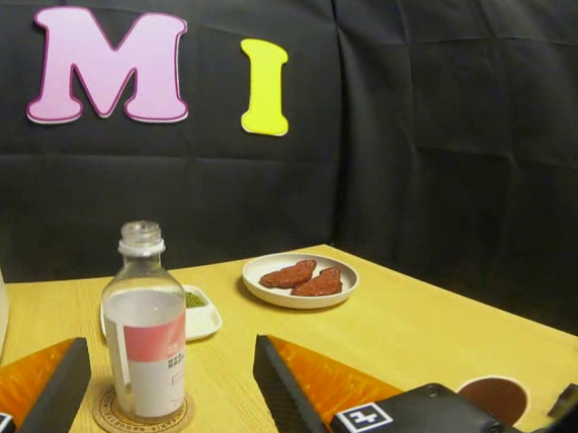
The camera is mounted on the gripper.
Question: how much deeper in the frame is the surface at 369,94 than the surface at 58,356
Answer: 980 mm.

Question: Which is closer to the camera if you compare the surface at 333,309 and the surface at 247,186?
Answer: The surface at 333,309.

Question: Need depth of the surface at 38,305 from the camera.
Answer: 411 mm.

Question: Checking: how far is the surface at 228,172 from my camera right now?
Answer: 800 mm.

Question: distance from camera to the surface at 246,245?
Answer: 886 mm.

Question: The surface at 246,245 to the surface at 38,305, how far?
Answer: 558 mm.

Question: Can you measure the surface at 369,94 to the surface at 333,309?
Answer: 889 mm.

